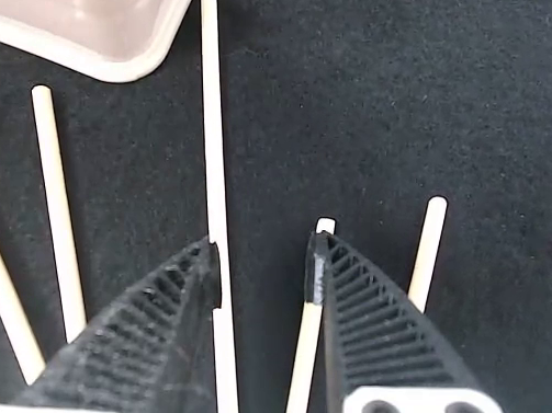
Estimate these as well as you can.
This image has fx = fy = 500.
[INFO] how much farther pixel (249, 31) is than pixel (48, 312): 3 cm.
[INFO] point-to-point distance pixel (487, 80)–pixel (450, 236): 6 cm.
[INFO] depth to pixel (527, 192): 18 cm.
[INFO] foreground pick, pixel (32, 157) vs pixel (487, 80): Pixel (32, 157).
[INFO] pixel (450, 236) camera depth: 17 cm.
